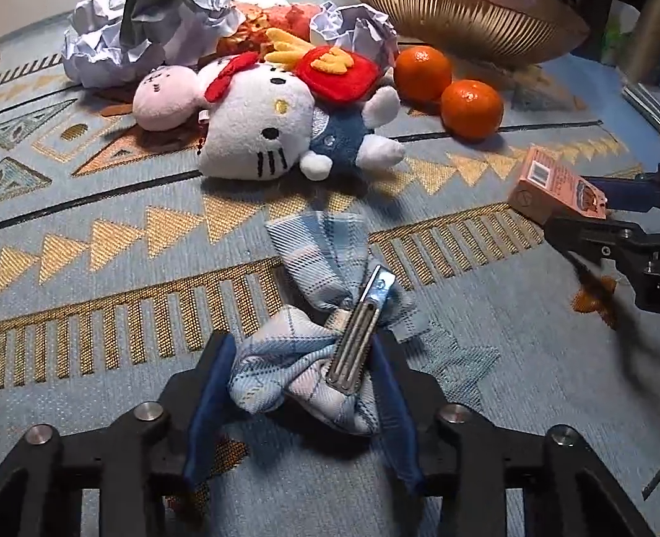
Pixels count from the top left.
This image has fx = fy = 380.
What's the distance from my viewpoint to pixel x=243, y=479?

The camera is 10.5 cm from pixel x=243, y=479.

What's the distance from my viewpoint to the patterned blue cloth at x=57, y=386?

The camera is 10.8 cm from the patterned blue cloth at x=57, y=386.

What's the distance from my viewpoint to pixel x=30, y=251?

The camera is 13.5 cm from pixel x=30, y=251.

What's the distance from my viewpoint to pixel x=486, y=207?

The camera is 18.4 cm from pixel x=486, y=207.

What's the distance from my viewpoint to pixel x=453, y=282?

The camera is 15.7 cm from pixel x=453, y=282.

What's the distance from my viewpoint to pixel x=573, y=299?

The camera is 16.0 cm from pixel x=573, y=299.

